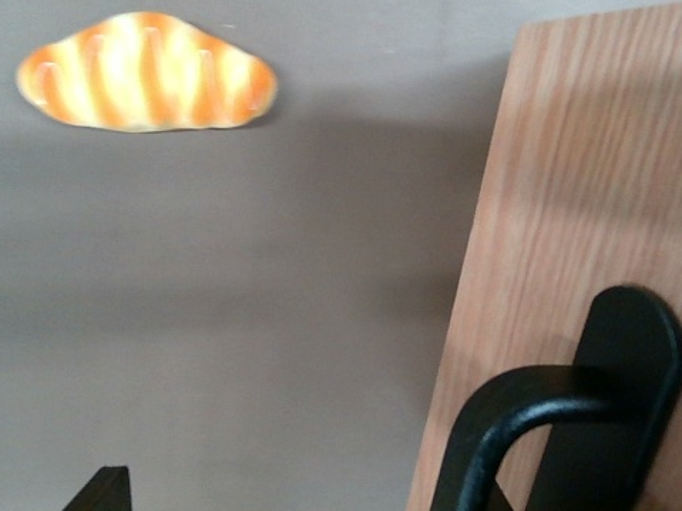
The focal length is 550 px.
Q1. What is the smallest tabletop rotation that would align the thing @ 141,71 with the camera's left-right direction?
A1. Roughly 1°

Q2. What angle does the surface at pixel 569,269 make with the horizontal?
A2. Roughly 85°

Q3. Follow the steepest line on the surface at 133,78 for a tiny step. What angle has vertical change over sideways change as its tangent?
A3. Roughly 2°

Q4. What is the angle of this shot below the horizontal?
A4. Roughly 69°

